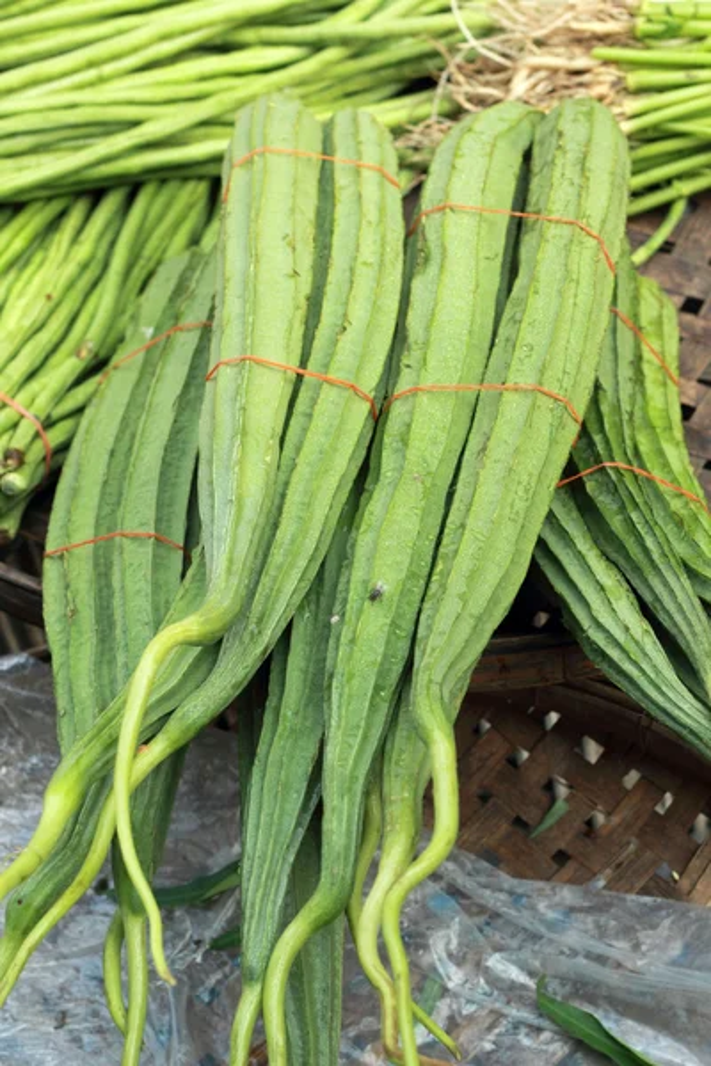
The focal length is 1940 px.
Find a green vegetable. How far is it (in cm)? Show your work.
Pixel: (512, 455)
Edge pixels: (406, 1059), (598, 107)
Size in pixels = √((598 - 406)² + (1059 - 107)²) = 971 px
Physical size ≈ 40.4 cm
Depth = focal length × physical size / size in pixels = 1940 × 40.4 / 971 = 80.7 cm
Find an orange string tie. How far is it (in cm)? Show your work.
Pixel: (516, 215)
Edge pixels: (420, 212), (601, 237)
Size in pixels = √((601 - 420)² + (237 - 212)²) = 183 px
Physical size ≈ 8.5 cm
Depth = focal length × physical size / size in pixels = 1940 × 8.5 / 183 = 90.1 cm
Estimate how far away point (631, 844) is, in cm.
95.6
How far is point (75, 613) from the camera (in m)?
0.821
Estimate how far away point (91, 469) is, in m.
0.889
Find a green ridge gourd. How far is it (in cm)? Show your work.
Pixel: (242, 397)
Edge pixels: (157, 965), (292, 105)
Size in pixels = √((292 - 157)² + (965 - 105)²) = 871 px
Physical size ≈ 37.4 cm
Depth = focal length × physical size / size in pixels = 1940 × 37.4 / 871 = 83.3 cm
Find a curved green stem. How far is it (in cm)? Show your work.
Pixel: (128, 745)
Edge pixels: (160, 976), (167, 628)
Size in pixels = √((167 - 160)² + (976 - 628)²) = 348 px
Physical size ≈ 12.4 cm
Depth = focal length × physical size / size in pixels = 1940 × 12.4 / 348 = 69.1 cm
